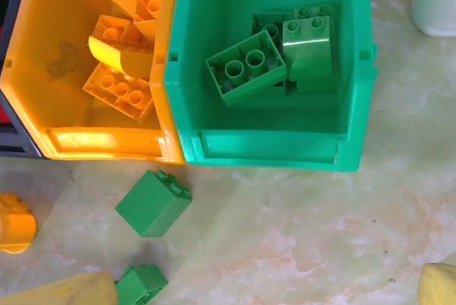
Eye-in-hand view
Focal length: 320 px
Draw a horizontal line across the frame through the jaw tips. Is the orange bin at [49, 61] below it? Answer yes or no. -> No.
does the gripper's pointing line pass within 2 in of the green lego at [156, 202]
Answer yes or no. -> No.
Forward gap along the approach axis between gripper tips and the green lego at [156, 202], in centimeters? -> 12.7 cm.
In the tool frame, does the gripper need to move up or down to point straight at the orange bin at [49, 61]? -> Up.
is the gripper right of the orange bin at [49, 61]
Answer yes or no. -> Yes.
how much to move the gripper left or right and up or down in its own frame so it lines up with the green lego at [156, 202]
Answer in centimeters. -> Left: 7.7 cm, then down: 5.4 cm.
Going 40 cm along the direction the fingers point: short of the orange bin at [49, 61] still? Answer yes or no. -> No.
